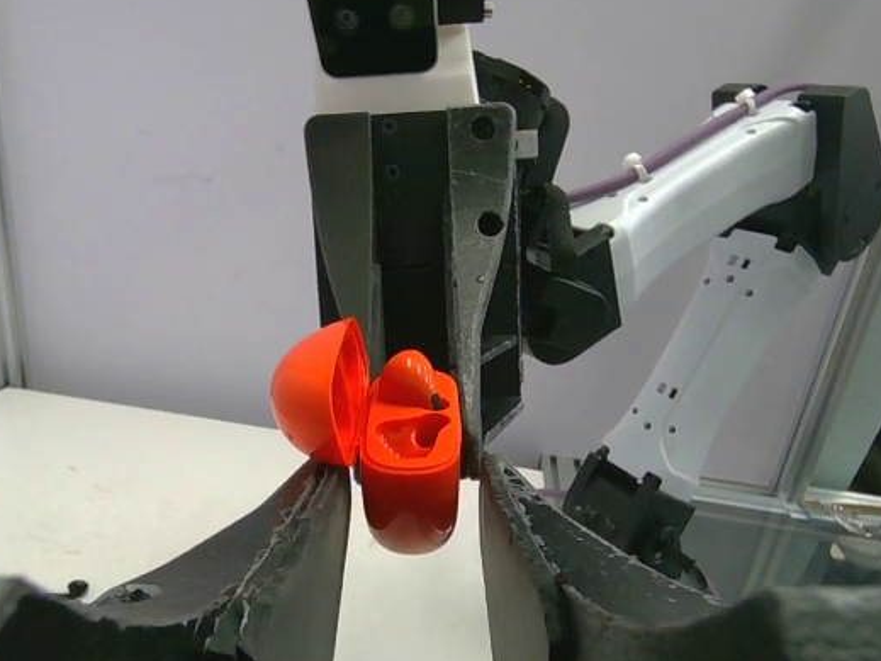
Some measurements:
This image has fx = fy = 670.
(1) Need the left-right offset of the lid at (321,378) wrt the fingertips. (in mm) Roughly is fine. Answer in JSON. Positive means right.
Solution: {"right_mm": -17}
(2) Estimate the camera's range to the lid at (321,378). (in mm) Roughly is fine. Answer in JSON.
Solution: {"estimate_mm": 127}
